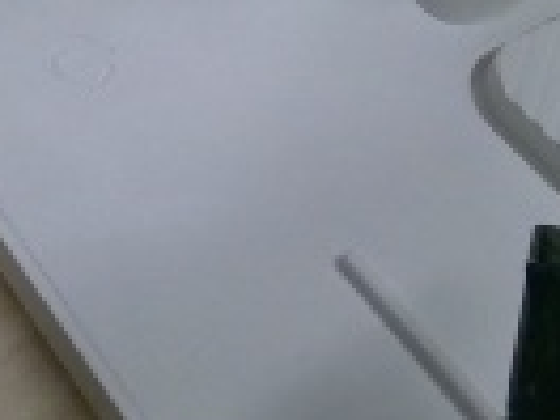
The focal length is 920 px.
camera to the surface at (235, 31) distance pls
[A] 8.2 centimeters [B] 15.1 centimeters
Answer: B
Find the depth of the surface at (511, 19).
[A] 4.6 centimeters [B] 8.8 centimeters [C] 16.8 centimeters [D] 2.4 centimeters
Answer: C
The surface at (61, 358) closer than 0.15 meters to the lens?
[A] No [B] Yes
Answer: B
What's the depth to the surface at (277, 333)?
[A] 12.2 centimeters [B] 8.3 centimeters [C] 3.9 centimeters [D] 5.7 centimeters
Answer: A
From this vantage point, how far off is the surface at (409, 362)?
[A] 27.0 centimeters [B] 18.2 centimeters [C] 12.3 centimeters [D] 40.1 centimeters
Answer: C
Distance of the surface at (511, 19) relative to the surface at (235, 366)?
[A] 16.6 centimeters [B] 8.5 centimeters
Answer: B
